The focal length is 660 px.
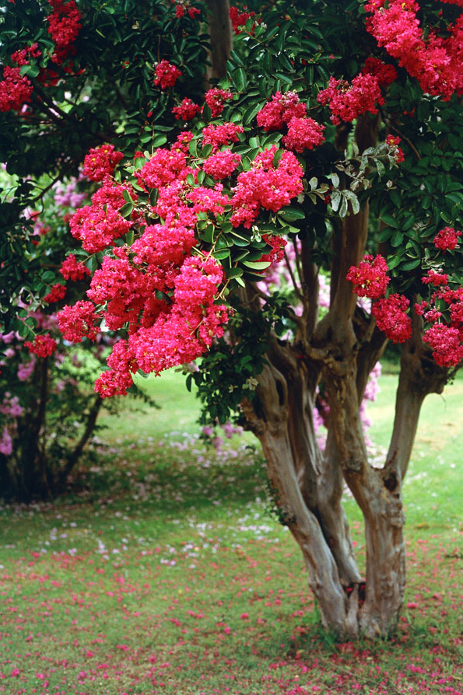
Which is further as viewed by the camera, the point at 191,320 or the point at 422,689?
the point at 422,689

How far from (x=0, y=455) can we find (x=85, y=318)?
634 cm

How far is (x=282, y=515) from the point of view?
4.17 metres

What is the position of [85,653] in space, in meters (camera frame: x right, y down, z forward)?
(-0.95, 2.00, 4.27)

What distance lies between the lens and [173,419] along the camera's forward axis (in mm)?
12624

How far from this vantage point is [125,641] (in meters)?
4.50

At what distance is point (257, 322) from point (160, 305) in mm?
1301

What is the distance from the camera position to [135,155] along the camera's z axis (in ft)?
9.60

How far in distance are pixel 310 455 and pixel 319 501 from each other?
0.32 m

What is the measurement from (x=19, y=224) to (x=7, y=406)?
4522 mm

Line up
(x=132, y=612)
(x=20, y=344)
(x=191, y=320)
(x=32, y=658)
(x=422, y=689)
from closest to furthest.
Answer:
1. (x=191, y=320)
2. (x=422, y=689)
3. (x=32, y=658)
4. (x=132, y=612)
5. (x=20, y=344)

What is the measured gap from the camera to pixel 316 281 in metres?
4.25

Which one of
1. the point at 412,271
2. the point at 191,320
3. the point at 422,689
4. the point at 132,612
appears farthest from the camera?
the point at 132,612

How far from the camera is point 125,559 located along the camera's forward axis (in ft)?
20.9

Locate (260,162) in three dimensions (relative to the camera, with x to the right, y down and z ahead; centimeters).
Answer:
(10, -65, 233)

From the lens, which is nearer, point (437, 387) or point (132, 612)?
point (437, 387)

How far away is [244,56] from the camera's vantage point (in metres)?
3.19

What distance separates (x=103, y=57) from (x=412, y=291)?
76.1 inches

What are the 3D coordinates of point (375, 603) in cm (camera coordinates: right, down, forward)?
(92, 163, 417)

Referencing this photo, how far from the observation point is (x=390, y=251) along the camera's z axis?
10.3ft

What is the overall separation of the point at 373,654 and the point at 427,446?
6.51 meters

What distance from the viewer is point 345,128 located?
3522mm

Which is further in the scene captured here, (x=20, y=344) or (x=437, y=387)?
(x=20, y=344)
